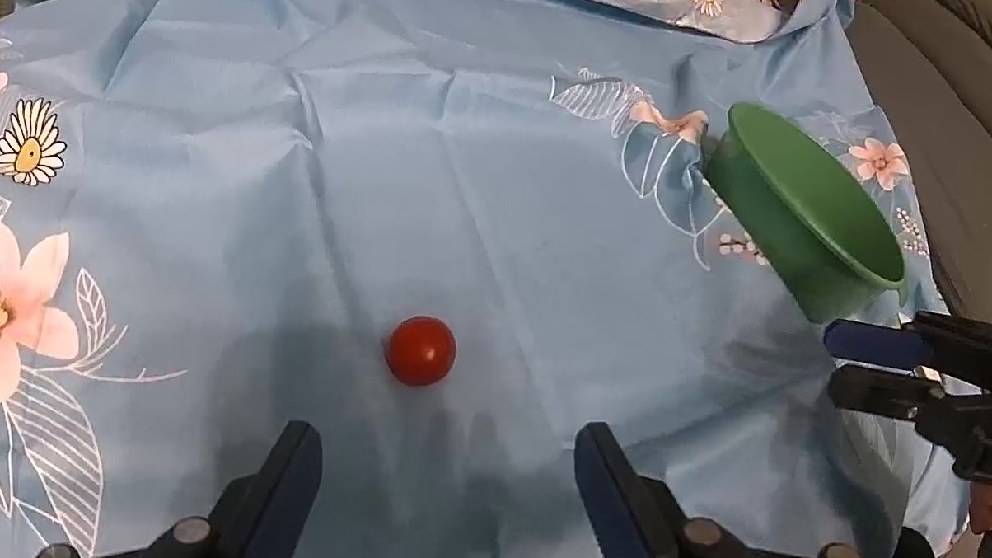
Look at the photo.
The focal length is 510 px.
> Would the centre of the photo get closer to the blue flowered cloth at (208,227) if the blue flowered cloth at (208,227) were nudged slightly leftward?
no
> Moving the blue flowered cloth at (208,227) which way, right or left, would make it more off-centre in the picture?
left
> Scanning this image right to left, as in Arabic, would you reach the bowl at (797,227) after or before the centre?
before
